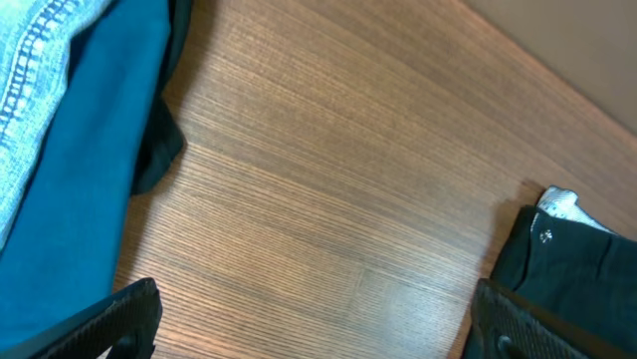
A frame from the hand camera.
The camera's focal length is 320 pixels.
Prompt: How much further from the camera does the spot at pixel (471, 100) appear to be than the spot at pixel (318, 312)?
[A] 4.6 inches
[B] 2.6 inches
Response: B

Prompt: Which one is deeper in the image, the spot at pixel (207, 234) or the spot at pixel (601, 24)?
[A] the spot at pixel (207, 234)
[B] the spot at pixel (601, 24)
Response: B

Prompt: Need depth of the spot at pixel (154, 196) from the camera.
[A] 8.7 inches
[B] 4.5 inches
Response: A

Prompt: Depth-wise, which is further back, the spot at pixel (291, 189) or the spot at pixel (499, 206)?
[A] the spot at pixel (499, 206)
[B] the spot at pixel (291, 189)
Response: A

Prompt: Could you tell me how far apart the spot at pixel (318, 312) and the spot at pixel (471, 100) really are?
[A] 9.8 inches
[B] 20.7 inches
Response: A

